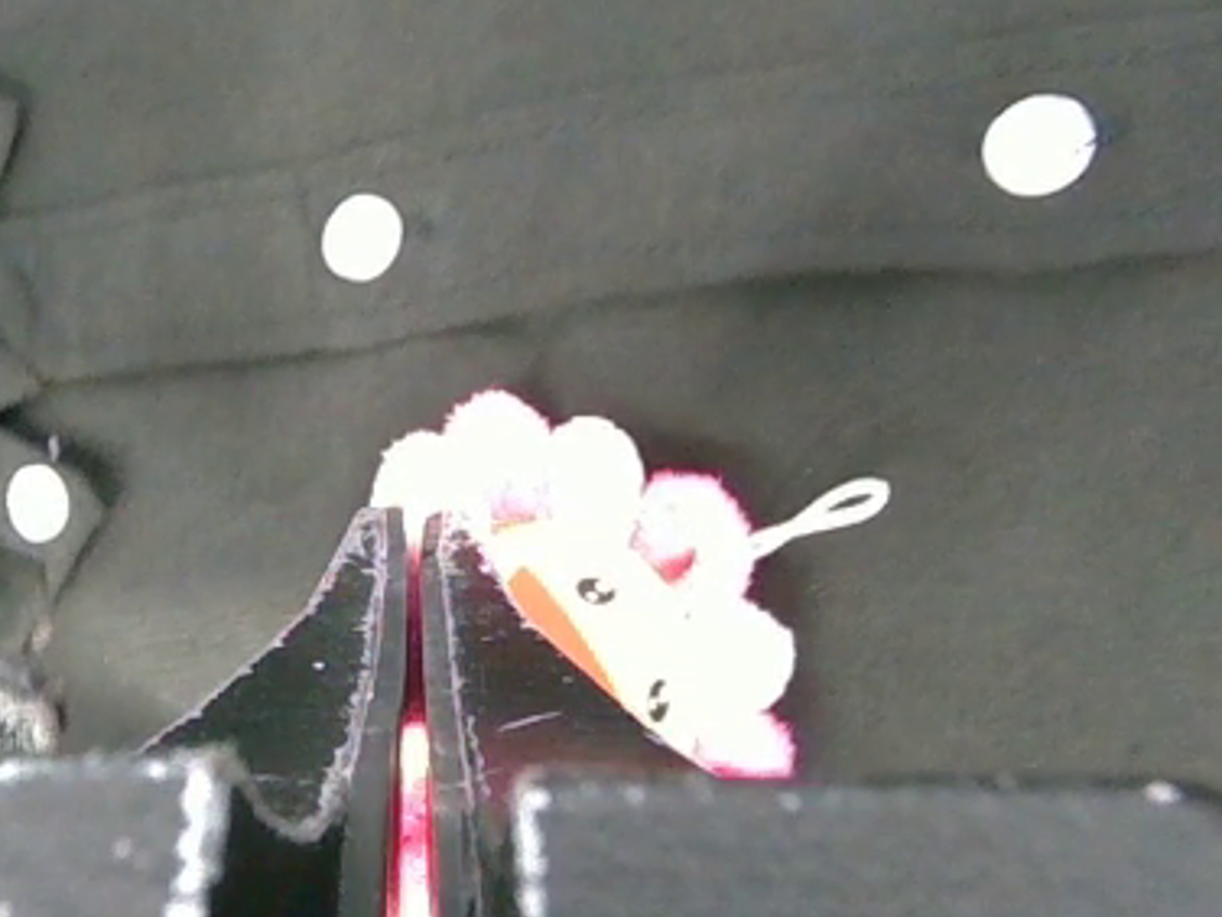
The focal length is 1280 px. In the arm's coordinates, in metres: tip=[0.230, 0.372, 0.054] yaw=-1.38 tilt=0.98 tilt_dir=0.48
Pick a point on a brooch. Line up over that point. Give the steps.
Brooch: at (645, 570)
Going straight down, the gripper lands at: (516, 522)
Gap right in the picture ~ 0.021 m
Gap up in the picture ~ -0.005 m
Picture right, in the arm's axes = (cos(yaw), sin(yaw)) = (cos(-1.38), sin(-1.38)) = (0.190, -0.982)
Picture up, in the arm's axes = (-sin(yaw), cos(yaw)) = (0.982, 0.190)
Move = gap right * picture right + gap up * picture up = 0.021 * (0.190, -0.982) + (-0.005) * (0.982, 0.190) = (-0.001, -0.022) m
Goal = tip + move = (0.230, 0.372) + (-0.001, -0.022) = (0.229, 0.350) m
Distance to move = sqrt((-0.001)**2 + (-0.022)**2) = 0.022 m
Lined up before the move (within 0.02 m)? 0.022 >= 0.02, so no
